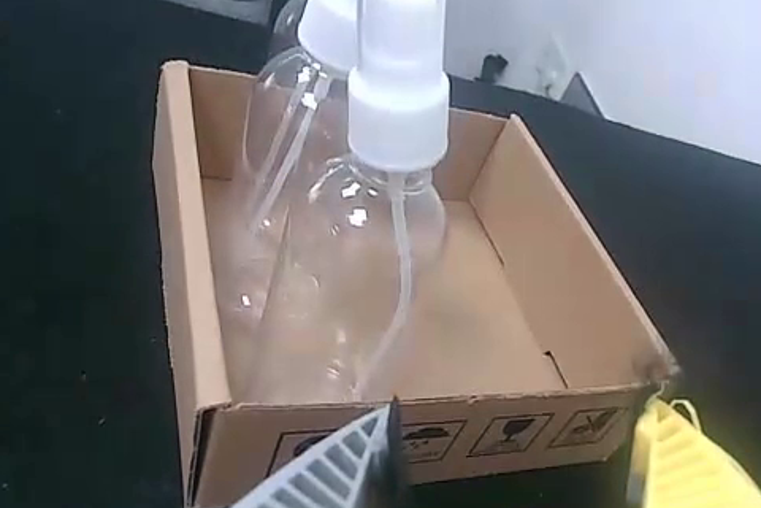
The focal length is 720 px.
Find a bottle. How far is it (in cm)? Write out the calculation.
Location: (367, 232)
Opposite edges: (321, 172), (443, 206)
Apparent size = √((443 − 321)² + (206 − 172)²) = 127 px
Actual size ≈ 3.3 cm
Distance from the camera = focal length × actual size ÷ apparent size = 720 × 3.3 ÷ 127 = 18.7 cm
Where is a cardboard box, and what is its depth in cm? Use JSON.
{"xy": [539, 351], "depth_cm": 30.9}
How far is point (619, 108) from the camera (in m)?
1.38
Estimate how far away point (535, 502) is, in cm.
25.6
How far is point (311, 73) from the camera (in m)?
0.21
